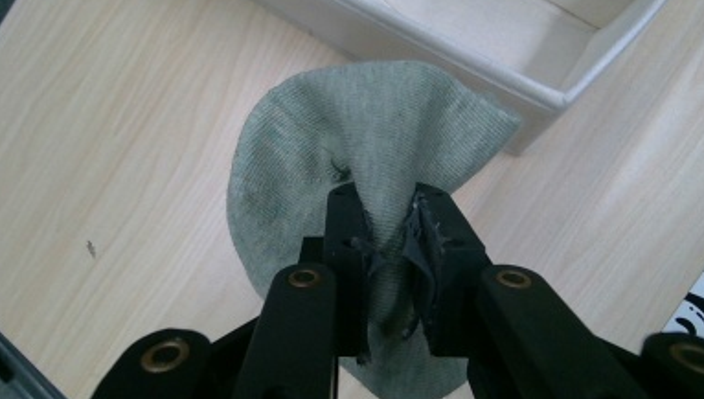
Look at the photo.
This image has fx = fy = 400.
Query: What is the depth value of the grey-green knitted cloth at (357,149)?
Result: 10.1 centimeters
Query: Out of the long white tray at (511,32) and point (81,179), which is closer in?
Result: The long white tray at (511,32)
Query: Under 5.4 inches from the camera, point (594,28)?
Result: No
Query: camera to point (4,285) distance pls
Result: 35.5 centimeters
